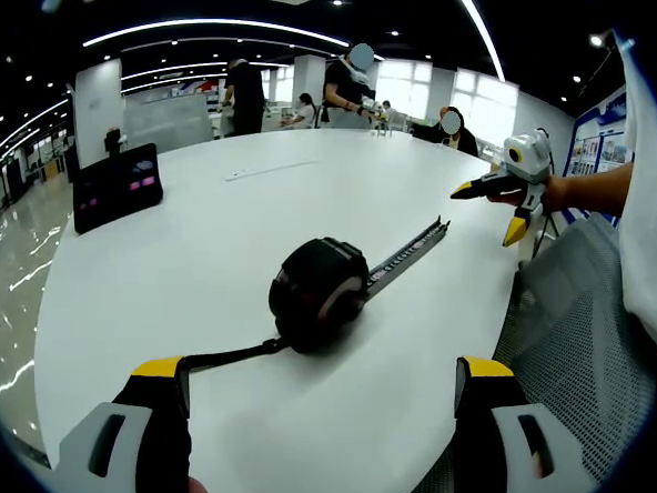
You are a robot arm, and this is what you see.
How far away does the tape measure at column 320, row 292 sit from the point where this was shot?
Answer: roughly 0.15 metres
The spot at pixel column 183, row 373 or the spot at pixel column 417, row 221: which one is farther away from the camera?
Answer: the spot at pixel column 417, row 221
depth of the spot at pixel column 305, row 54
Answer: roughly 4.71 metres
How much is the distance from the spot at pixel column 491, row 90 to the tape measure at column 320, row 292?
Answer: roughly 6.09 metres
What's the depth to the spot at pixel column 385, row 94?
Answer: roughly 5.28 metres
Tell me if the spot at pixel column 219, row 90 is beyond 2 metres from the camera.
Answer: yep
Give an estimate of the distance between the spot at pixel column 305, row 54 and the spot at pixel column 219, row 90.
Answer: roughly 2.52 metres
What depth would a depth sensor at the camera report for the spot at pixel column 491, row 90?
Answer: roughly 3.46 metres
